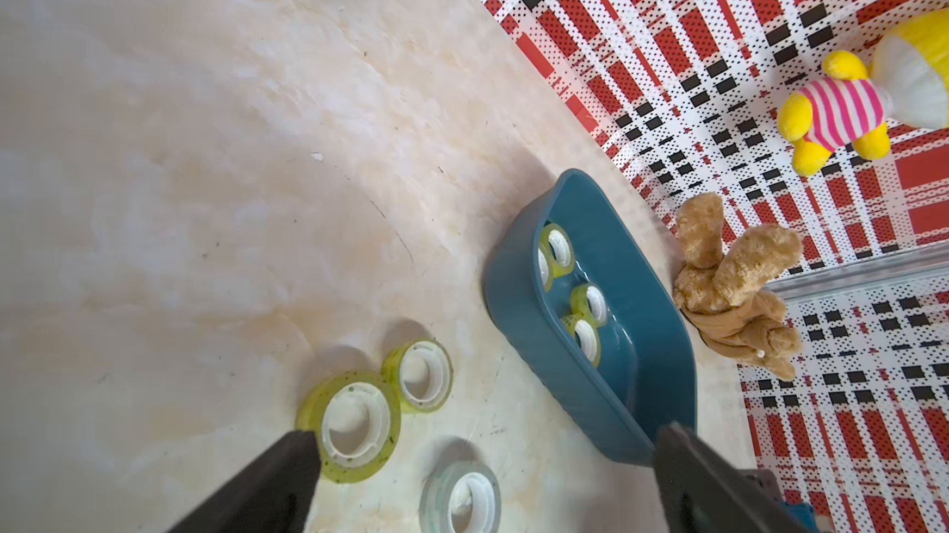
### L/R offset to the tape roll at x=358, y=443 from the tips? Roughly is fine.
left: 0.07 m

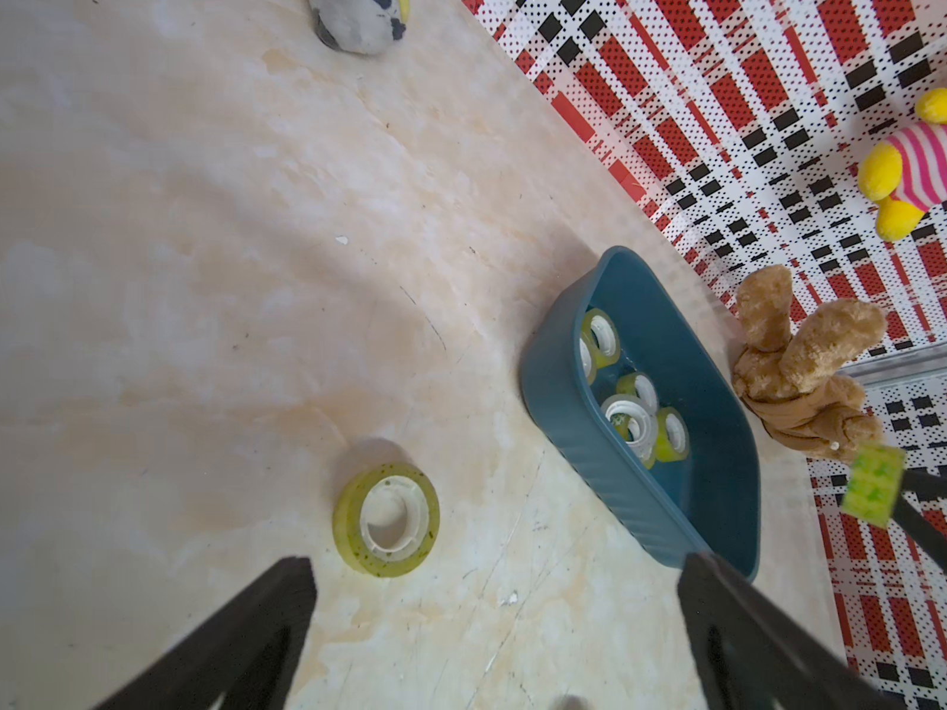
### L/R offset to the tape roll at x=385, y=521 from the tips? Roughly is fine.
left: 0.05 m

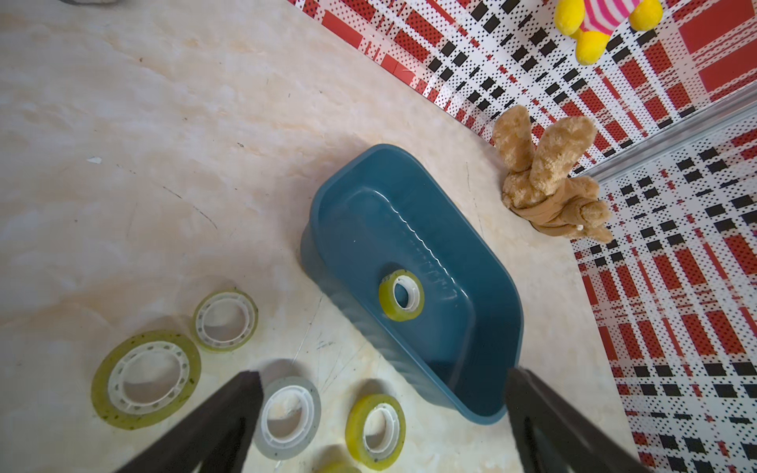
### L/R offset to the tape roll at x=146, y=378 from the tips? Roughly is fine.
left: 0.14 m

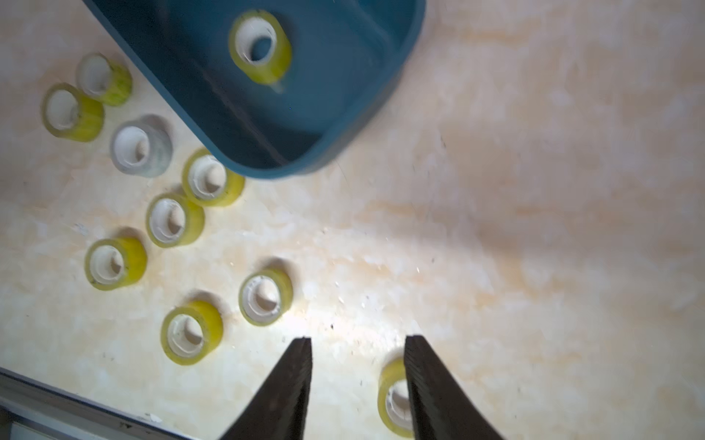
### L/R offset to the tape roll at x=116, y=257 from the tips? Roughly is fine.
left: 0.24 m

